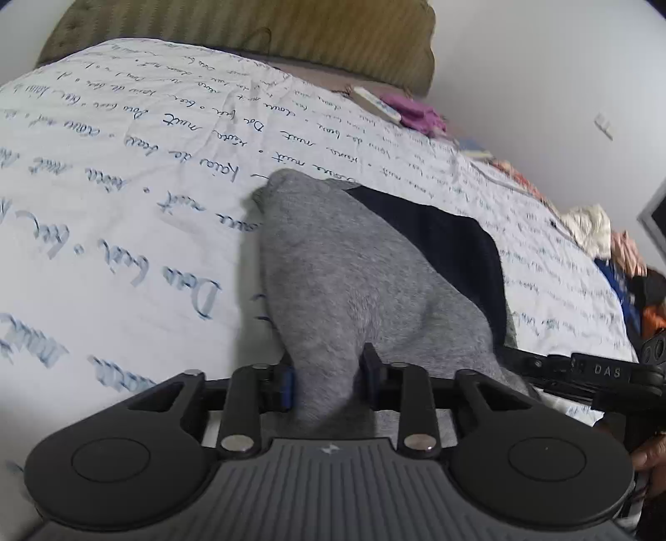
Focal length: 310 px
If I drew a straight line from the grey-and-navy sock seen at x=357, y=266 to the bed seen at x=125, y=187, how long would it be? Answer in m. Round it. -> 0.16m
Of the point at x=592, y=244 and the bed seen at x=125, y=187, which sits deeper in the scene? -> the point at x=592, y=244
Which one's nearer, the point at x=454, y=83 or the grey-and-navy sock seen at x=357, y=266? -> the grey-and-navy sock seen at x=357, y=266
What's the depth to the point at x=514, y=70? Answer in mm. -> 1348mm
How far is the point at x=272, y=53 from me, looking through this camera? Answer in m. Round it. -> 0.81m
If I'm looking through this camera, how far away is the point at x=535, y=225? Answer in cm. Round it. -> 55cm
